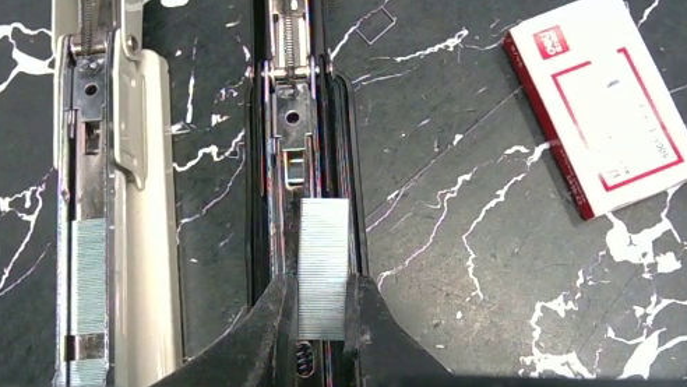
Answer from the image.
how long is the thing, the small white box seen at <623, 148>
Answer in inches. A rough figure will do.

3 inches.

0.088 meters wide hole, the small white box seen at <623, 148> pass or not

Yes.

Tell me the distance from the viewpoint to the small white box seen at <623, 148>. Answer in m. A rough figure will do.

Looks like 0.19 meters.

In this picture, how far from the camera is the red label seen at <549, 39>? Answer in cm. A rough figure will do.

That's 20 centimeters.

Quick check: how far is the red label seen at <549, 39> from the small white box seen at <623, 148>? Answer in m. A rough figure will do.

Roughly 0.04 meters.

